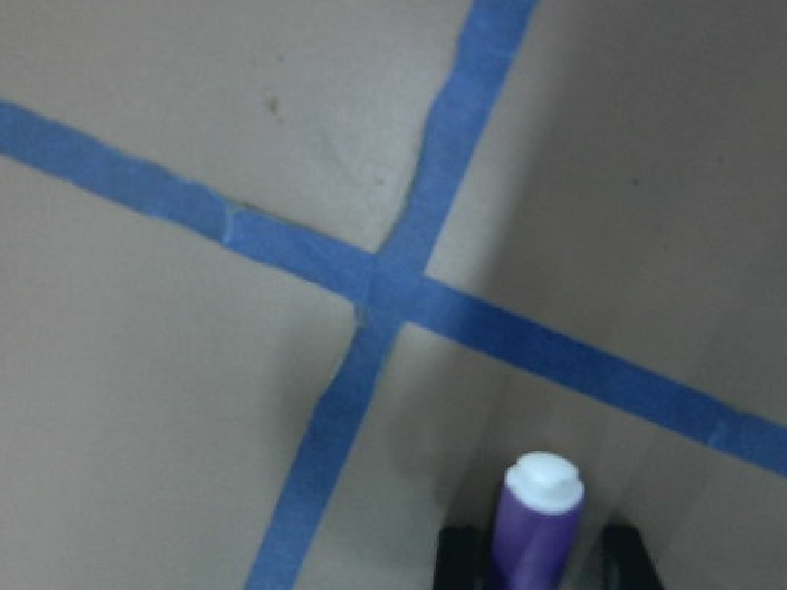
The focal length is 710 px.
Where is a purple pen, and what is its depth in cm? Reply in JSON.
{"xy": [542, 493], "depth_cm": 13.7}
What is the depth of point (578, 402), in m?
0.141
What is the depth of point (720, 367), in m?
0.137
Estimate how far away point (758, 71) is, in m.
0.120
